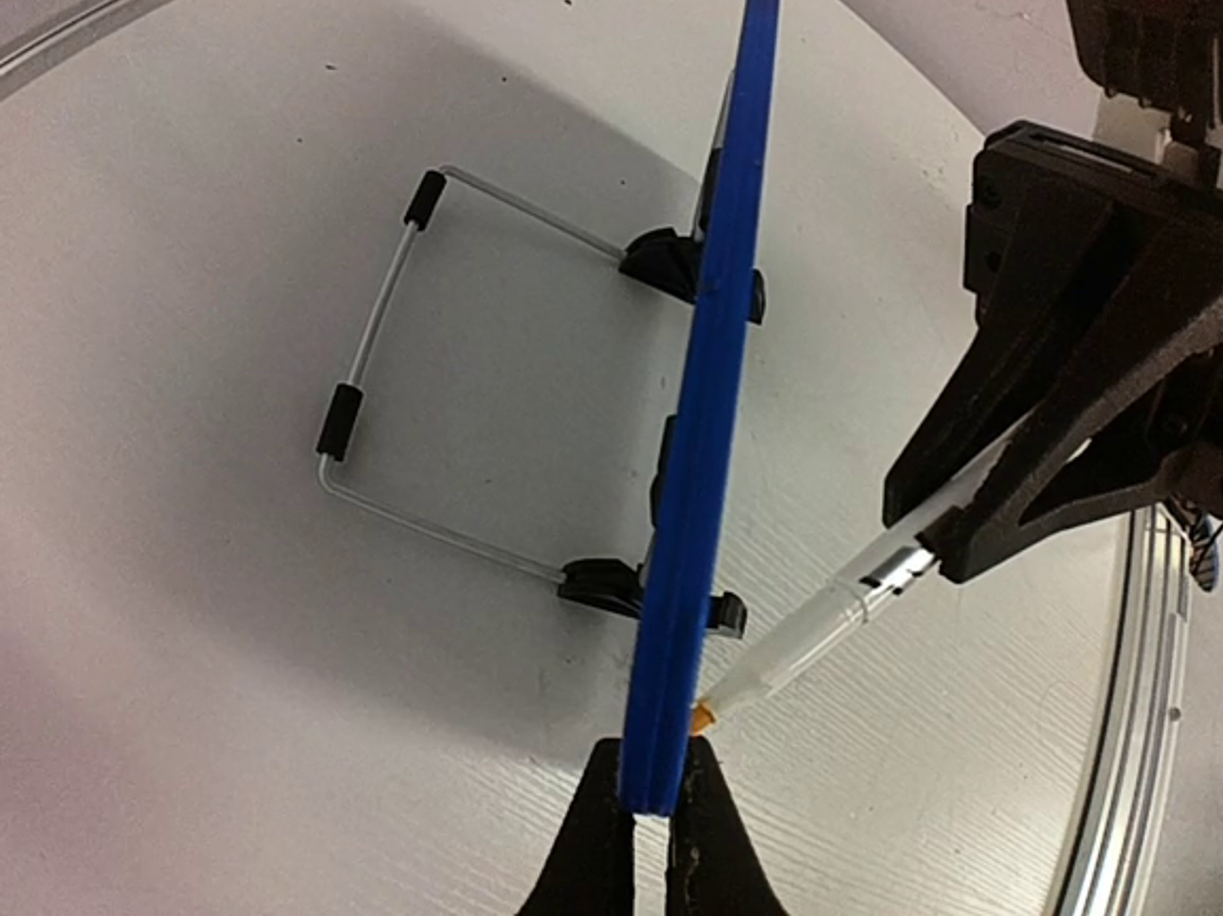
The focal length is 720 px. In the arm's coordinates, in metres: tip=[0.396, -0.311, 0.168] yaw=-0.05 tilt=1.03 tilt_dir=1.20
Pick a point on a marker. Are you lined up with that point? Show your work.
Marker: at (885, 568)
Spot straight below the gripper: (445, 750)
Gap right in the picture ≈ 0.034 m
Gap up in the picture ≈ 0.029 m
Picture right, in the arm's axes = (cos(yaw), sin(yaw)) = (cos(-0.05), sin(-0.05)) = (0.999, -0.050)
Picture up, in the arm's axes = (-sin(yaw), cos(yaw)) = (0.050, 0.999)
Move = gap right × picture right + gap up × picture up = 0.034 × (0.999, -0.050) + 0.029 × (0.050, 0.999) = (0.035, 0.027) m
New position = tip + move = (0.396, -0.311) + (0.035, 0.027) = (0.431, -0.284) m
Length of the move = √(0.035² + 0.027²) = 0.044 m
Lined up (within 0.02 m)? 0.044 ≥ 0.02, so no
